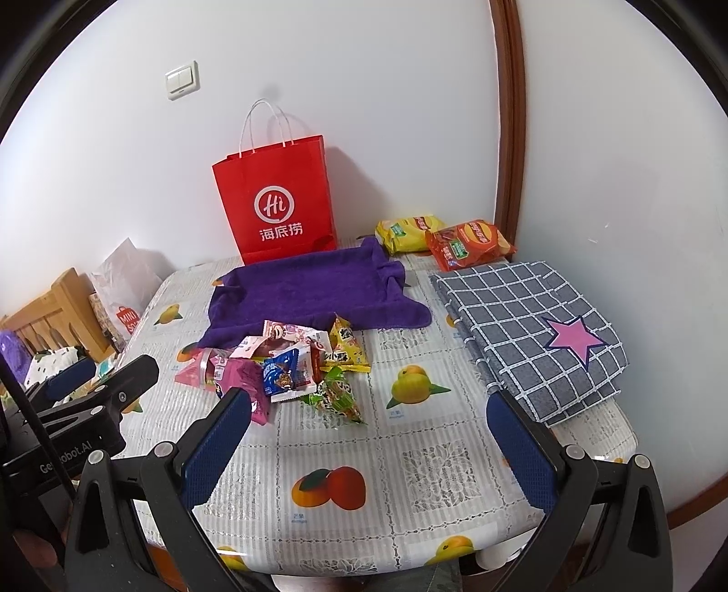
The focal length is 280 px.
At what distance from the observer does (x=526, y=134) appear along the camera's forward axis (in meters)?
0.529

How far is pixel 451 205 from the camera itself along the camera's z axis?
709 mm

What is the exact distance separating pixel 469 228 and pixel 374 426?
1.524 ft

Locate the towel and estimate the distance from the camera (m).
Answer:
(310, 292), 0.540 m

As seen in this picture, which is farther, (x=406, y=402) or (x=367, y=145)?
(x=367, y=145)

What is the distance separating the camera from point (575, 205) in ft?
1.497

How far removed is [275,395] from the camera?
1.159 ft

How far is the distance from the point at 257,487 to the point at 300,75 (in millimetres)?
753

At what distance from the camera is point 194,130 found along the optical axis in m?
0.473

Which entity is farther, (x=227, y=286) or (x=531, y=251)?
(x=531, y=251)

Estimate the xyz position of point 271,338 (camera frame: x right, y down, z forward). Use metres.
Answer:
(-0.148, 0.043, 0.404)

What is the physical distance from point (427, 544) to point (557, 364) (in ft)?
0.935

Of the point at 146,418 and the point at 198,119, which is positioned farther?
the point at 198,119

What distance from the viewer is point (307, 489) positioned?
0.865 ft

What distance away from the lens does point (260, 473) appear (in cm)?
27.8

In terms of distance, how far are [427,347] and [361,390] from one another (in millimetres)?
122

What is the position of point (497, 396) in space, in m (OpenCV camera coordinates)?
(0.053, 0.035, 0.103)

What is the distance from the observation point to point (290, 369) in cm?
34.9
